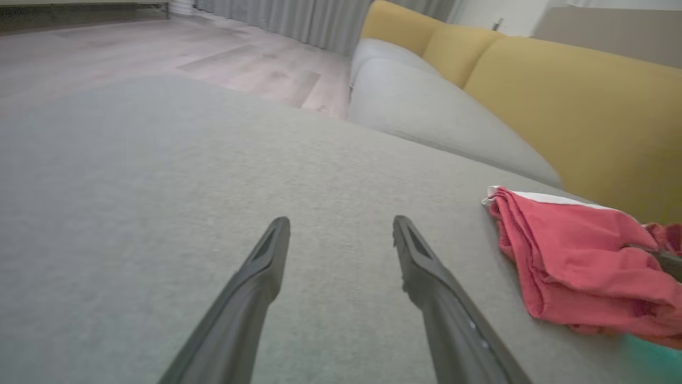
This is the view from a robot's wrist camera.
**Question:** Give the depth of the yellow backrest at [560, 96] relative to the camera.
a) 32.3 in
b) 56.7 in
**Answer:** a

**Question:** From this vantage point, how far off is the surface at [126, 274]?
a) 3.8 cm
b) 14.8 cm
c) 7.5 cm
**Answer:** b

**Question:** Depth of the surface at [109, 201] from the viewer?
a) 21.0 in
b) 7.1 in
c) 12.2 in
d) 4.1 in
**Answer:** b

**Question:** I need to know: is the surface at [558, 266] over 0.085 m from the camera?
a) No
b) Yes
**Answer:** b

